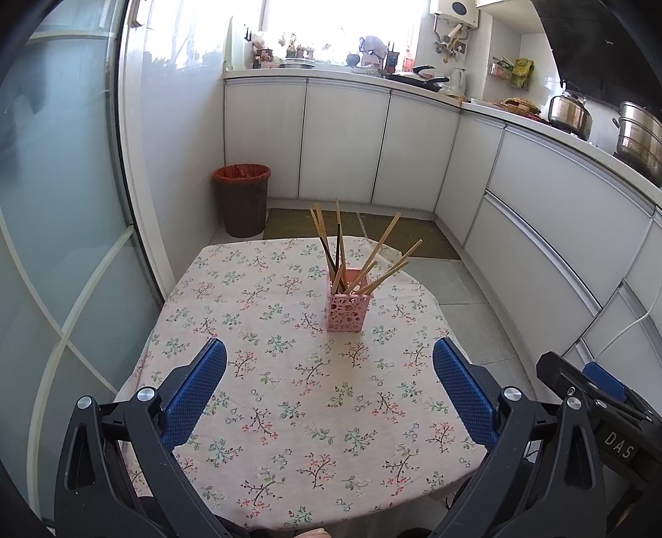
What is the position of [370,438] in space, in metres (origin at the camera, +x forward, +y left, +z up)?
(0.322, -0.060, -0.253)

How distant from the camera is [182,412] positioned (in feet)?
0.221

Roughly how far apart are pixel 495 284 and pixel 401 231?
61.1 cm

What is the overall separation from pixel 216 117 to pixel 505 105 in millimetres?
1532

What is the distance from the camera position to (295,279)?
581 mm

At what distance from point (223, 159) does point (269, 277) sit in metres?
0.897

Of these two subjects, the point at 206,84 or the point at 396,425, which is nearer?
the point at 396,425

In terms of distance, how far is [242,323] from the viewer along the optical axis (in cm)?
46.8

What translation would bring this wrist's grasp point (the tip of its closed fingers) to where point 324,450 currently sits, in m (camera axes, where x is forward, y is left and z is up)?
(0.172, 0.009, -0.225)

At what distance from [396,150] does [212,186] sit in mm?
929

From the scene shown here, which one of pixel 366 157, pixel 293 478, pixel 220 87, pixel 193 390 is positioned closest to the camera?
pixel 193 390

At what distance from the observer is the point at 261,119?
3.424 ft

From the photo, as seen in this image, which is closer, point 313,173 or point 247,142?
point 247,142

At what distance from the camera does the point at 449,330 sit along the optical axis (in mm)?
509

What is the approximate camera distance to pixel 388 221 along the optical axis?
142.2cm

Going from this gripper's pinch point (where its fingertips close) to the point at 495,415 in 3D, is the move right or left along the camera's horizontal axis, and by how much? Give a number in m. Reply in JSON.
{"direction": "right", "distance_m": 0.050}

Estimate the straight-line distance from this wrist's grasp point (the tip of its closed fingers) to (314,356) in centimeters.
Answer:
32.5

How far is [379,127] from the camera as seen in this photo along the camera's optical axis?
1107 millimetres

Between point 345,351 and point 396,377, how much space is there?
0.105 m

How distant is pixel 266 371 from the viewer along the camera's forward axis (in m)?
0.397

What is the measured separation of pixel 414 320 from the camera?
52.1cm

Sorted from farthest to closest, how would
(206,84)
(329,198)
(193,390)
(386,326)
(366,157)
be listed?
1. (329,198)
2. (366,157)
3. (206,84)
4. (386,326)
5. (193,390)

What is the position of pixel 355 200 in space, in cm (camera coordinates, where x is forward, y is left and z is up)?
(137.9, -13.3, 39.2)

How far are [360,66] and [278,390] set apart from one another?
5.944 feet

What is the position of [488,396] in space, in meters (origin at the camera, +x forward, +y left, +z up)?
(0.064, -0.051, -0.041)

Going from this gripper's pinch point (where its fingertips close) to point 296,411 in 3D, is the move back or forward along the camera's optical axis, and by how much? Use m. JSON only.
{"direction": "forward", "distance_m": 0.217}

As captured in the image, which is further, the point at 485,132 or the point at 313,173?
the point at 313,173
